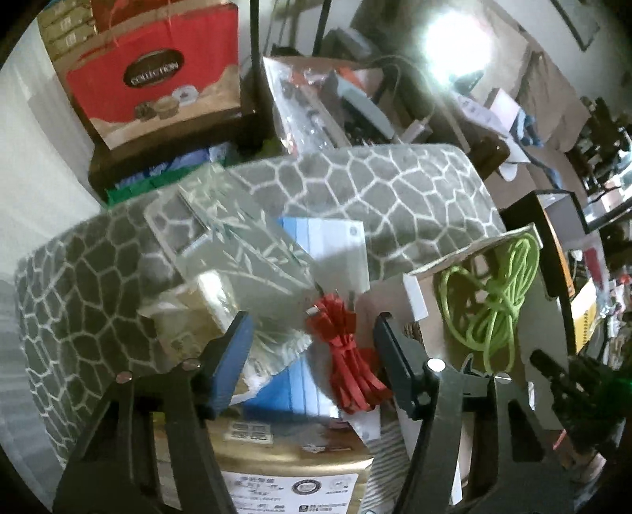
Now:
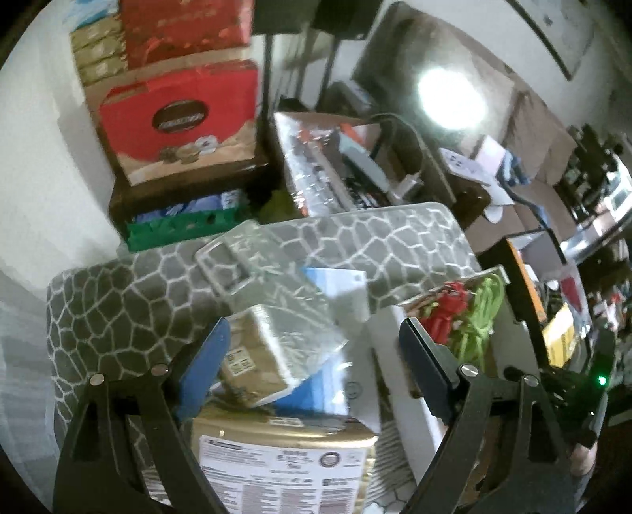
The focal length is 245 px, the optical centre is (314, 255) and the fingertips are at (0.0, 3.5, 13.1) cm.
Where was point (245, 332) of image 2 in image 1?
[193, 310]
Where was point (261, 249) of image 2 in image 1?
[223, 197]
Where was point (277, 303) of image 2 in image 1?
[240, 267]
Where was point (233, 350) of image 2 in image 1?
[181, 336]
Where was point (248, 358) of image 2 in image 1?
[196, 346]
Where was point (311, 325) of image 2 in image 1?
[287, 297]
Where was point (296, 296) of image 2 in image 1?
[267, 257]
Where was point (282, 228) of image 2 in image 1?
[254, 169]
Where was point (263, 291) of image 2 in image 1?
[222, 252]
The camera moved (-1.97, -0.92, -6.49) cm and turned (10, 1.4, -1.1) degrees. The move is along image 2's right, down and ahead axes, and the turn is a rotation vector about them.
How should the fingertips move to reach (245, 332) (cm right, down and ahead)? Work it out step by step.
In image 1: (193, 310)
Lens distortion: too large to triangulate
Depth by eye ≈ 18.1 cm
Right of the camera ≈ -5.4 cm
Down from the camera ≈ 6.1 cm
From the fingertips = (right, down, depth) - fingertips = (-5.4, 6.1, 18.1) - (0.0, 3.5, 13.1) = (-5.4, 2.6, 5.0) cm
Between the fingers? no
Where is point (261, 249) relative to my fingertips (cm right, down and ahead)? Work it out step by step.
In image 1: (223, 197)
Lens distortion: too large to triangulate
Depth by eye ≈ 24.1 cm
Right of the camera = (x - centre x) · depth / focal length = (261 - 314) · 24.1 / 245 = -5.2 cm
Down from the camera = (y - centre y) · depth / focal length = (249 - 255) · 24.1 / 245 = -0.6 cm
From the fingertips = (right, down, depth) - fingertips = (-5.2, -0.6, 24.1) - (0.0, 3.5, 13.1) = (-5.2, -4.1, 11.0) cm
Between the fingers? no
